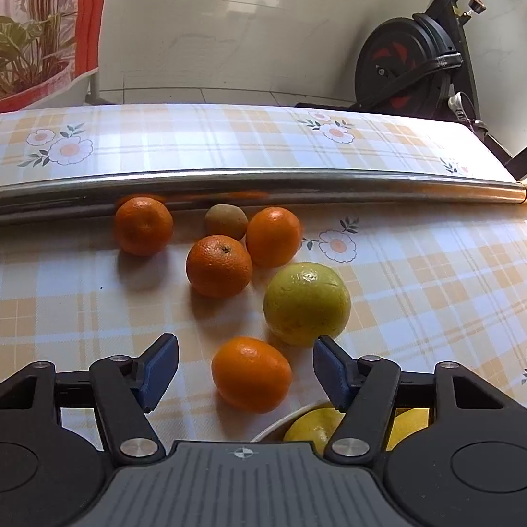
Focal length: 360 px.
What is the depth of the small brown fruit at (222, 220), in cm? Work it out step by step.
Real span ≈ 2.7 cm
Edge pixels: (205, 217), (246, 225)
Apparent span = √((246 - 205)² + (225 - 217)²) = 42 px
Distance from the camera = focal length × real span / apparent span = 360 × 2.7 / 42 = 23.1 cm
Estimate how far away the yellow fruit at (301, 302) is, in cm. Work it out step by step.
Real span ≈ 4.7 cm
Edge pixels: (264, 298), (350, 309)
Apparent span = √((350 - 264)² + (309 - 298)²) = 87 px
Distance from the camera = focal length × real span / apparent span = 360 × 4.7 / 87 = 19.4 cm
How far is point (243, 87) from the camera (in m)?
1.333
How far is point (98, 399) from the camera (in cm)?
7.5
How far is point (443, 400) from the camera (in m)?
0.069
